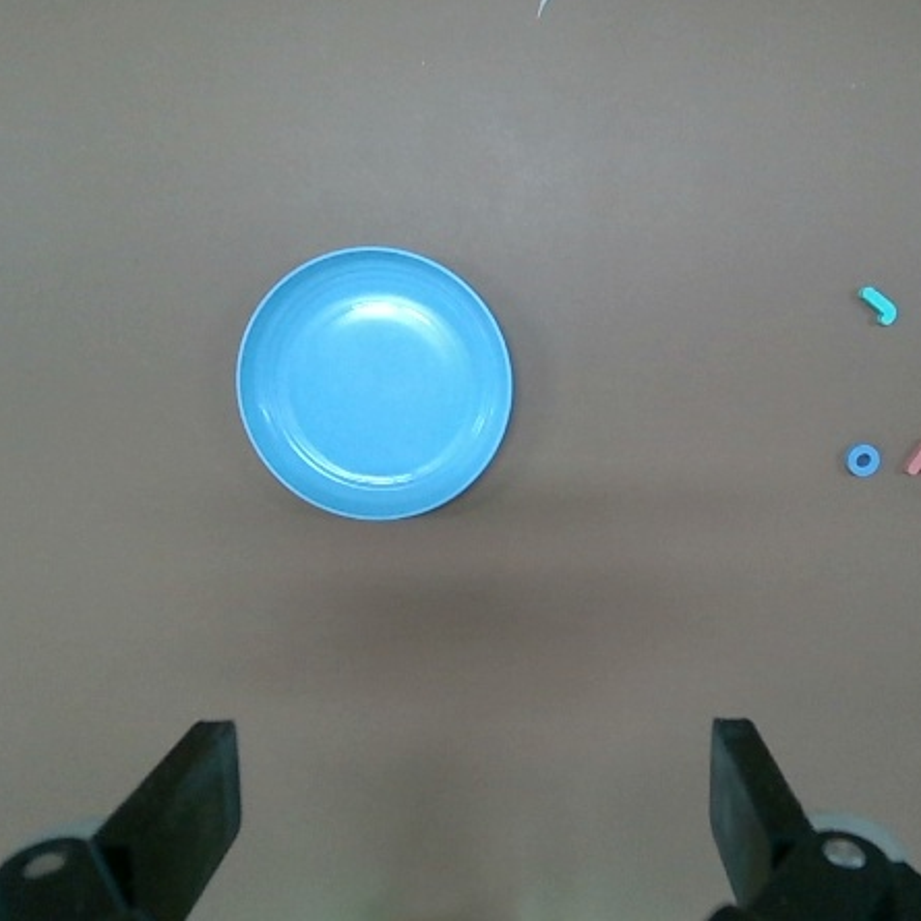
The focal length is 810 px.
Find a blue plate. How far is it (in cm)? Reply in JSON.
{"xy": [371, 367], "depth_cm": 59.4}
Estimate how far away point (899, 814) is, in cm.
67.3
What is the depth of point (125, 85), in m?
0.56
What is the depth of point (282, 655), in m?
0.64
